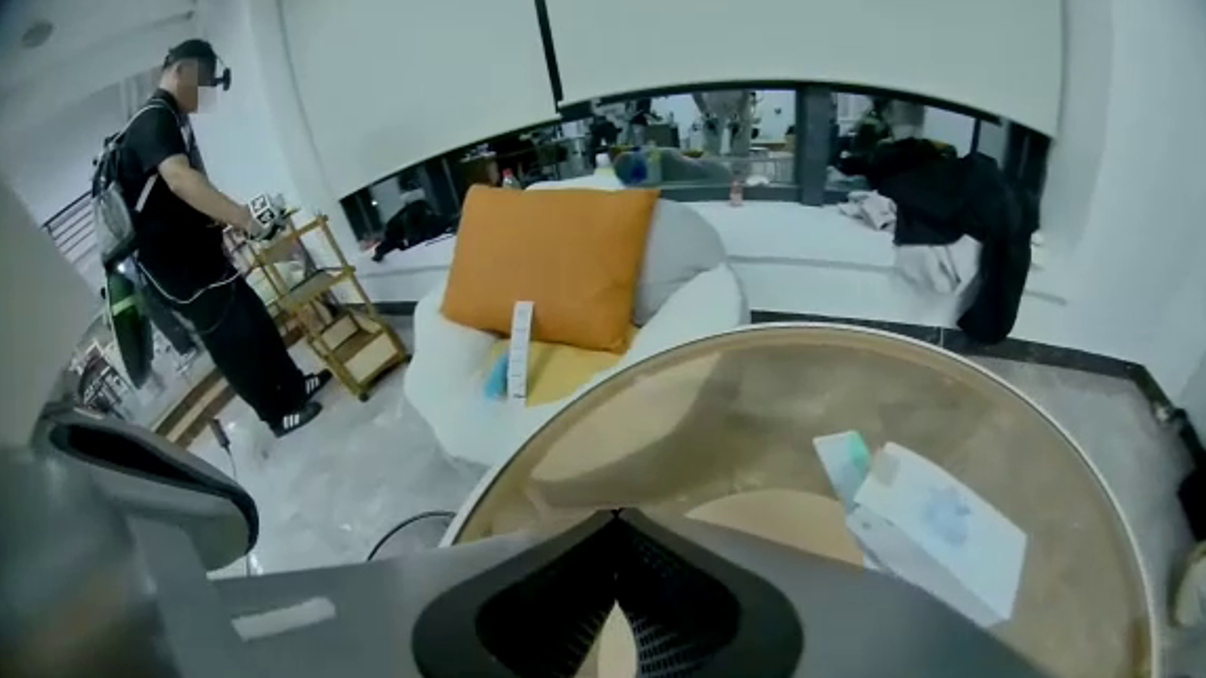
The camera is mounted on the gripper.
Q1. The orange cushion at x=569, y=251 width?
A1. 33.8 cm.

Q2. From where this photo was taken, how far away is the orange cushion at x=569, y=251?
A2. 66.4 cm.

